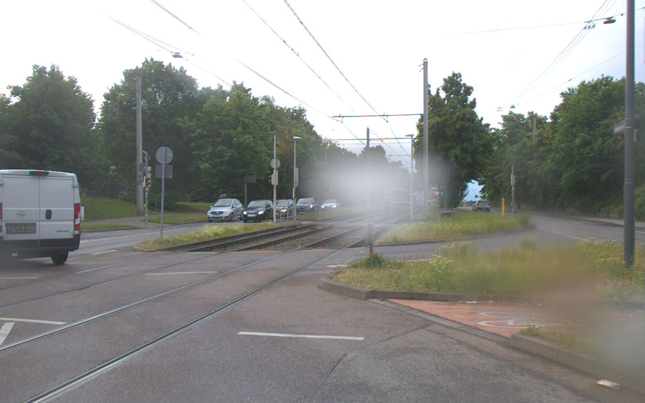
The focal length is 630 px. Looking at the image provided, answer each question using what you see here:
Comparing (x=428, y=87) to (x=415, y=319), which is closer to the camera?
(x=415, y=319)

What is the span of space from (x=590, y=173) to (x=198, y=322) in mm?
49423

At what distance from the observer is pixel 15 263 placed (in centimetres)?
1440

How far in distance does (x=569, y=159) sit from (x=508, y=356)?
52.8m

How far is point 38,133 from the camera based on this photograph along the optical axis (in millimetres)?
39691

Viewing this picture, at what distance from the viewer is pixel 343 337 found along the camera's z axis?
7.09 meters

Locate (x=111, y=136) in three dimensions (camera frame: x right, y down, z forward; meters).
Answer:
(-20.05, -5.91, 59.94)

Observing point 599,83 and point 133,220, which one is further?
point 599,83

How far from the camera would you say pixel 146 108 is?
54.9 metres

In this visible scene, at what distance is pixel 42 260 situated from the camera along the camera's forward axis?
49.6ft

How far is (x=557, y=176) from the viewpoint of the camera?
60.2m

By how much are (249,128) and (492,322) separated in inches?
1896

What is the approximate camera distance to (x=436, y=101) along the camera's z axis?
52.9 metres

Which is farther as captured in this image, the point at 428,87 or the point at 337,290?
the point at 428,87

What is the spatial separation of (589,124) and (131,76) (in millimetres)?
42150

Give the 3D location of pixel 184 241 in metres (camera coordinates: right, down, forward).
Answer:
(-4.93, 1.37, 22.53)

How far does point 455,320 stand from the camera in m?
7.76

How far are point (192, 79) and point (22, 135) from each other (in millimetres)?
20867

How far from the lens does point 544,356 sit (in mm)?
6049

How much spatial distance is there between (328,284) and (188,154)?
47.4 m

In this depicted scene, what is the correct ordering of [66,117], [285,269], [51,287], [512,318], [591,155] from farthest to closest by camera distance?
1. [591,155]
2. [66,117]
3. [285,269]
4. [51,287]
5. [512,318]

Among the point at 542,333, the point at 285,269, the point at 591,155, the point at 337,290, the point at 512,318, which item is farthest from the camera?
the point at 591,155

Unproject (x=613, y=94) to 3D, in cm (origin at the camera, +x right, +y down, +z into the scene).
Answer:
(2382, -838, 5142)
